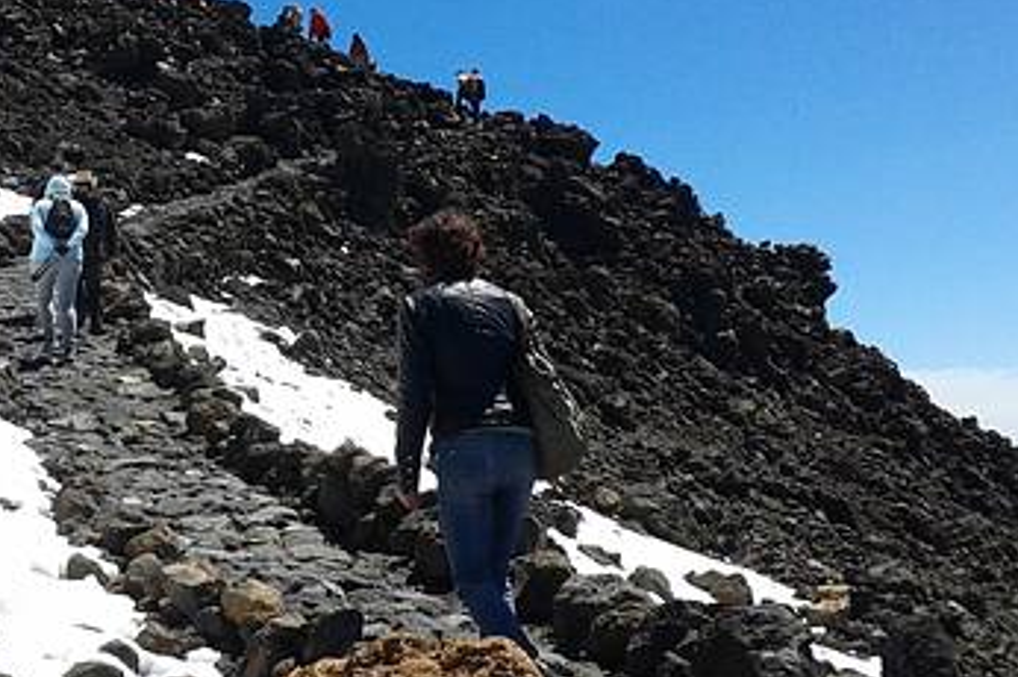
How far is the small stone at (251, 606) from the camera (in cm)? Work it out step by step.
Opposite edges: (219, 604), (283, 604)
Physical size ~ 34.7 cm
Apparent size = 283 - 219 = 64 px
Focal length ~ 1590 px
Depth = focal length * physical size / apparent size = 1590 * 34.7 / 64 = 862.1 cm
